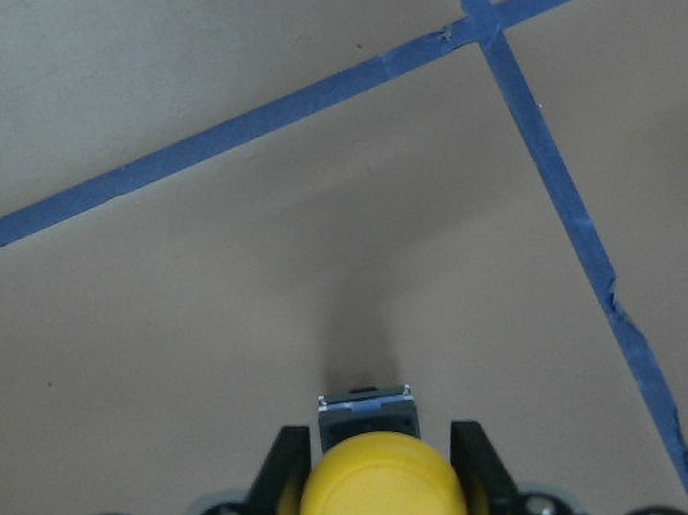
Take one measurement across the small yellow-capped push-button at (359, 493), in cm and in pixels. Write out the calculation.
Physical size ≈ 3.7 cm
Opposite edges: (303, 493), (461, 493)
Apparent size = 461 − 303 = 158 px
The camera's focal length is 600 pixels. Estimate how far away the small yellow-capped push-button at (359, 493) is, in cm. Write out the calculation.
Distance = focal length × physical size ÷ apparent size = 600 × 3.7 ÷ 158 = 14.1 cm
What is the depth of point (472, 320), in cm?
21.9
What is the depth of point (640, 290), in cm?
21.9
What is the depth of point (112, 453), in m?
0.22
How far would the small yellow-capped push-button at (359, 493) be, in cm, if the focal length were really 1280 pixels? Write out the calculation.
Distance = focal length × physical size ÷ apparent size = 1280 × 3.7 ÷ 158 = 30.0 cm
